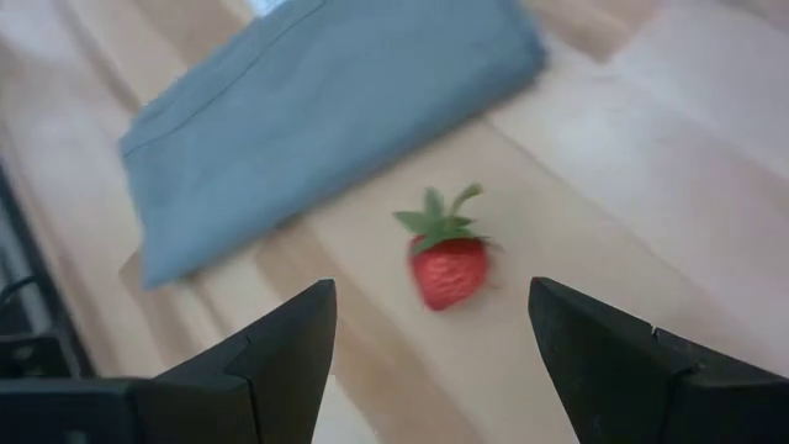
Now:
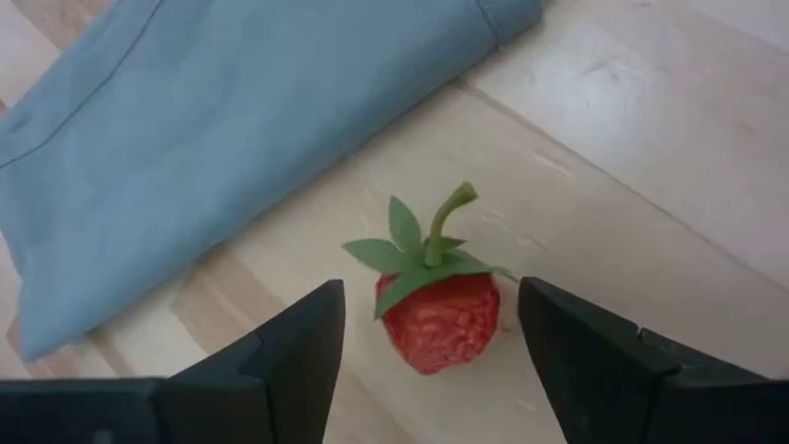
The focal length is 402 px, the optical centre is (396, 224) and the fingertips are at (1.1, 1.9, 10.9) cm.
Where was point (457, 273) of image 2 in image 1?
[463, 237]
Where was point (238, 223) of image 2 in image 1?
[310, 201]
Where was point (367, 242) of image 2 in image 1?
[409, 212]
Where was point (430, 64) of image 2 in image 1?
[460, 103]
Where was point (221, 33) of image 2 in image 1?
[315, 67]
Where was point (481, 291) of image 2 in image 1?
[475, 251]
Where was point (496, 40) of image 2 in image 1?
[506, 87]
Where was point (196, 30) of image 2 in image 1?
[297, 63]
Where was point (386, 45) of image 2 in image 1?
[433, 87]
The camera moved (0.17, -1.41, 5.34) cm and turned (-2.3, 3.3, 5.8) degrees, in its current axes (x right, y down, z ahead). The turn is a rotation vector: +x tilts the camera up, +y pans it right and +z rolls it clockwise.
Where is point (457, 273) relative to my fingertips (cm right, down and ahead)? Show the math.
Match in image 1: (463, 237)
Lens distortion: small
With the camera's turn undone = (463, 237) rotated by (2.3, -3.3, -5.8) degrees = (440, 215)
Parallax in y = 215 - 273 = -58 px
Pixels from centre = 215 - 224 = -9 px
Depth = (focal length * move down - pixels from centre * move ahead) / parallax = (402 * (-1.41) - (-9) * 5.34) / (-58) = (-566.82 - (-48.06)) / (-58) = -518.76 / (-58) = 8.9 cm
Right of the camera = (x - centre x) * depth / focal length = (457 - 396) * 8.9 / 402 = 1.4 cm
Down from the camera = (y - centre y) * depth / focal length = (273 - 224) * 8.9 / 402 = 1.1 cm
From the fingertips = (right, down, depth) - fingertips = (1.4, 1.1, 8.9) - (1.1, 1.9, 10.9) = (0.3, -0.8, -2.0) cm
Between the fingers? maybe
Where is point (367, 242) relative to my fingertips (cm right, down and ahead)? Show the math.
Match in image 1: (409, 212)
Lens distortion: small
With the camera's turn undone = (409, 212) rotated by (2.3, -3.3, -5.8) degrees = (384, 196)
Parallax in y = 196 - 242 = -46 px
Pixels from centre = 196 - 224 = -28 px
Depth = (focal length * move down - pixels from centre * move ahead) / parallax = (402 * (-1.41) - (-28) * 5.34) / (-46) = (-566.82 - (-149.52)) / (-46) = -417.3 / (-46) = 9.1 cm
Right of the camera = (x - centre x) * depth / focal length = (367 - 396) * 9.1 / 402 = -0.7 cm
Down from the camera = (y - centre y) * depth / focal length = (242 - 224) * 9.1 / 402 = 0.4 cm
From the fingertips = (right, down, depth) - fingertips = (-0.7, 0.4, 9.1) - (1.1, 1.9, 10.9) = (-1.8, -1.5, -1.8) cm
Between the fingers? no
